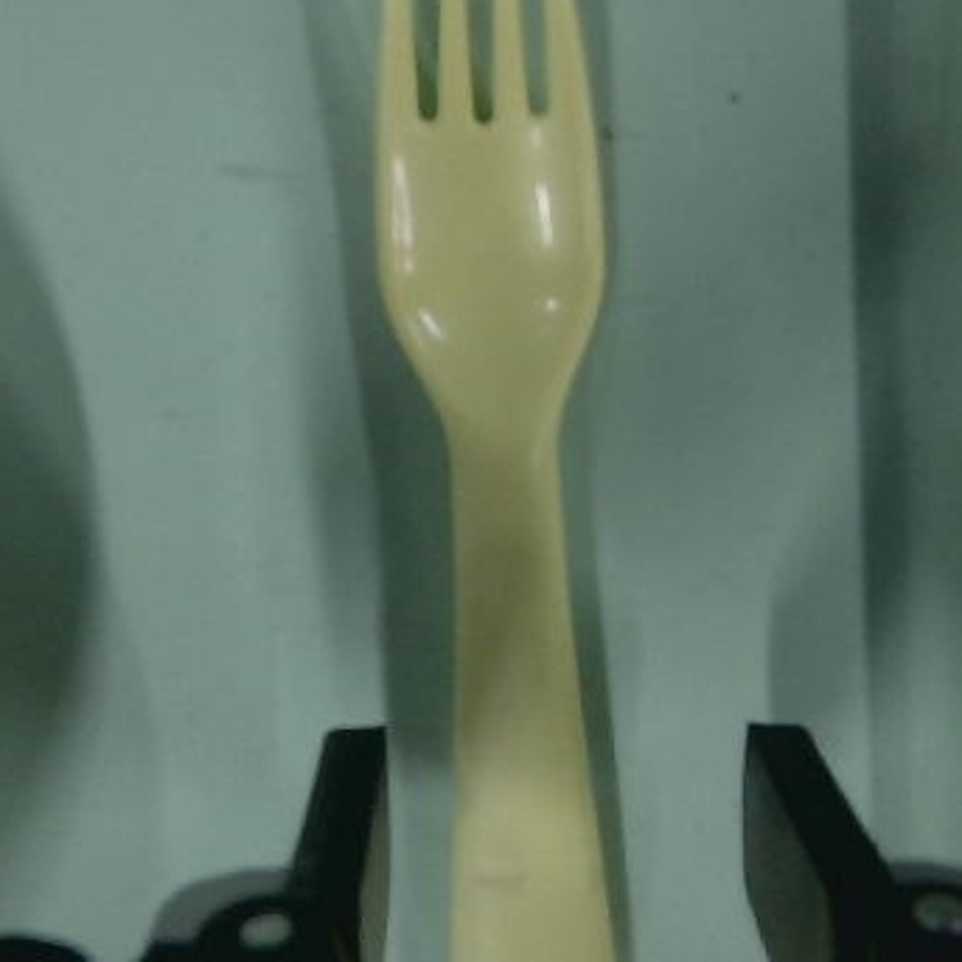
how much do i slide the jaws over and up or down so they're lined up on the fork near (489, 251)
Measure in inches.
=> To center the fork near (489, 251) on the tool axis, the gripper moves 0.4 inches left and 2.7 inches up.
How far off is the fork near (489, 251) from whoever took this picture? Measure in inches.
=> The estimated depth of the fork near (489, 251) from the camera is 5.9 inches.
